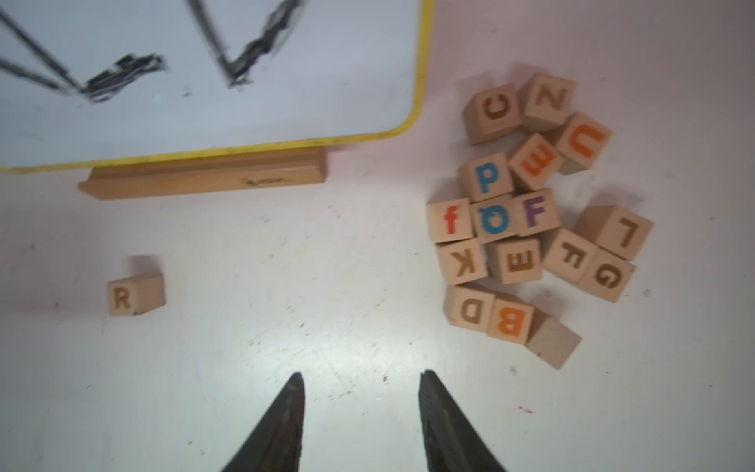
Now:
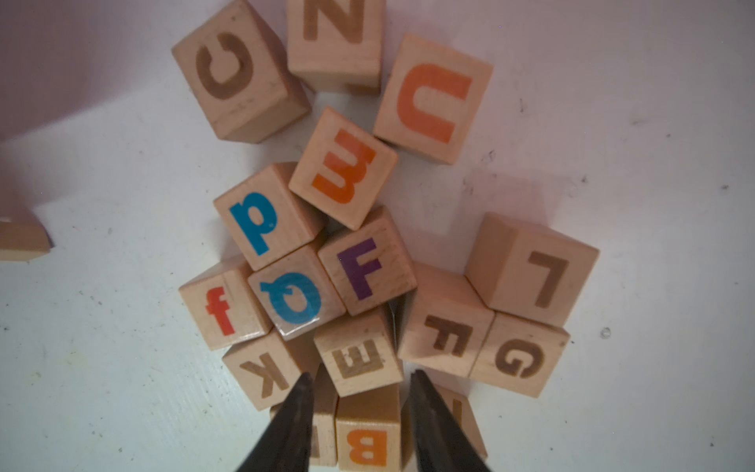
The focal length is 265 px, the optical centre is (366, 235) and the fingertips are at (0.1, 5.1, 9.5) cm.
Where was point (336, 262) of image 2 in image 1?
[521, 205]
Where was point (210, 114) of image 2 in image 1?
[481, 125]
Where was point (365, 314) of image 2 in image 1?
[527, 238]
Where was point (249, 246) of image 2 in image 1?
[478, 188]
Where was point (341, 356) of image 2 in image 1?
[511, 257]
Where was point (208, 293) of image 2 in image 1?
[448, 208]
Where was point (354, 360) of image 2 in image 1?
[517, 261]
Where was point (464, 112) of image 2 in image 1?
[598, 147]
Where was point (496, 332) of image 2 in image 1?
[598, 258]
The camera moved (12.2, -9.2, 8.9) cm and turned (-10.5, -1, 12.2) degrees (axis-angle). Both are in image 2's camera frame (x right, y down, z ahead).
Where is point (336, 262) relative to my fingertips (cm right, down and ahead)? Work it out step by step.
In image 1: (521, 205)
Lens distortion: small
Corrected for the turn = (521, 205) rotated by (10.5, 1, -12.2) degrees = (520, 119)
Disparity in x = 520 − 336 = 184 px
Pixels from centre = 520 − 366 = 154 px
Depth = (focal length × move right − pixels from centre × move ahead) ÷ disparity = (265 × 12.2 − 154 × 8.9) ÷ 184 = (3233 − 1370.6) ÷ 184 = 1862.4 ÷ 184 = 10.1 cm
Right of the camera = (x − centre x) × depth ÷ focal length = (336 − 366) × 10.1 ÷ 265 = -1.1 cm
Down from the camera = (y − centre y) × depth ÷ focal length = (262 − 235) × 10.1 ÷ 265 = 1.0 cm
From the fingertips = (right, down, depth) − fingertips = (-1.1, 1.0, 10.1) − (0.1, 5.1, 9.5) = (-1.2, -4.1, 0.6) cm
Between the fingers? no
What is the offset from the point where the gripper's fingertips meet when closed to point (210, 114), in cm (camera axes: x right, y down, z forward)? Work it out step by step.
In image 1: (481, 125)
Lens distortion: small
Corrected for the turn = (481, 125) rotated by (10.5, 1, -12.2) degrees = (465, 36)
Disparity in x = 465 − 210 = 255 px
Pixels from centre = 465 − 366 = 99 px
Depth = (focal length × move right − pixels from centre × move ahead) ÷ disparity = (265 × 12.2 − 99 × 8.9) ÷ 255 = (3233 − 881.1) ÷ 255 = 2351.9 ÷ 255 = 9.2 cm
Right of the camera ≈ -5.4 cm
Down from the camera ≈ -3.9 cm
From the fingertips = (right, down, depth) − fingertips = (-5.4, -3.9, 9.2) − (0.1, 5.1, 9.5) = (-5.5, -9.0, -0.3) cm
Between the fingers? no
